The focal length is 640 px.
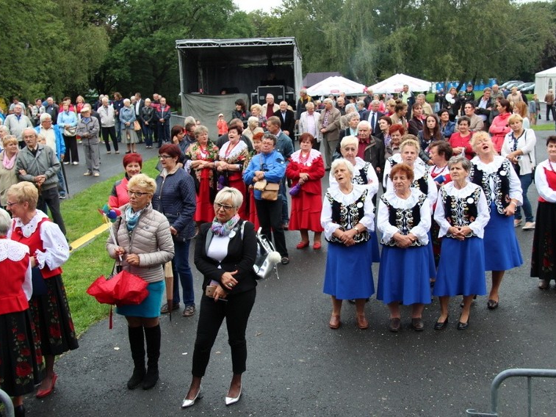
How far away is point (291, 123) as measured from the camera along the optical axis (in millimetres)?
16453

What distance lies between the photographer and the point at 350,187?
21.6 ft

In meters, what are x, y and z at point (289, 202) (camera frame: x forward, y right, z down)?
(13.27, 0.25, -0.13)

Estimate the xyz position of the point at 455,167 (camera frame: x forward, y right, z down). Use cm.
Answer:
(656, 183, -42)

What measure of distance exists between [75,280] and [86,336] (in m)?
1.85

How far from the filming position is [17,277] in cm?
484

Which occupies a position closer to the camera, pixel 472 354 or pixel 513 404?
pixel 513 404

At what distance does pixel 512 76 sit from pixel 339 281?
56.7 meters

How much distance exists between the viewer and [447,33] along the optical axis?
1889 inches

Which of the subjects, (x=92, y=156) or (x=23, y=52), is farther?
(x=23, y=52)

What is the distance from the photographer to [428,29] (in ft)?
161

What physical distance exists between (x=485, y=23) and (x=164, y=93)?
1015 inches

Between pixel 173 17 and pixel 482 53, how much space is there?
2365 centimetres

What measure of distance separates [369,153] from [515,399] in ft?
18.3

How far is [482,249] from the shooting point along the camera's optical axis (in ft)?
21.7

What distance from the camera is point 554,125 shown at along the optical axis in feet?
89.5

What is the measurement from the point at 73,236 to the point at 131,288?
617 cm

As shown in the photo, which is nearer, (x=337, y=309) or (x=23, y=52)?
(x=337, y=309)

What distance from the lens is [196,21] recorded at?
1900 inches

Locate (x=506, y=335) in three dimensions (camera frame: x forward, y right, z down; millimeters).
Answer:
(6358, 2286, 1275)

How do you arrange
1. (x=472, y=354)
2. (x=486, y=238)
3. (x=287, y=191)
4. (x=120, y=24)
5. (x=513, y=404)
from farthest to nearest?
(x=120, y=24), (x=287, y=191), (x=486, y=238), (x=472, y=354), (x=513, y=404)

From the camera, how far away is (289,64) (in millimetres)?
25422

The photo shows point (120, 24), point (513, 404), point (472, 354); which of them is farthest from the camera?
point (120, 24)
